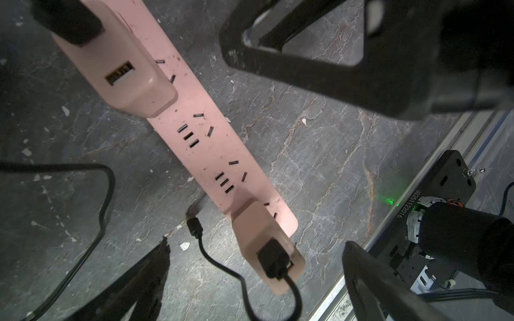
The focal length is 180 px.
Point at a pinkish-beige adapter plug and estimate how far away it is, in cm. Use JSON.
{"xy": [113, 60], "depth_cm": 7.8}
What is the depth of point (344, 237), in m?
0.206
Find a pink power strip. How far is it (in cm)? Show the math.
Location: (193, 127)
Edges: (164, 141), (215, 105)
Apparent span = √((215 - 164)² + (141 - 105)²) = 62 px
Physical span ≈ 4.3 cm
Distance from the camera = focal length · physical span / apparent span = 180 · 4.3 / 62 = 12.5 cm
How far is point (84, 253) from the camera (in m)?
0.138
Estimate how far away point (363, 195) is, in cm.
21.1
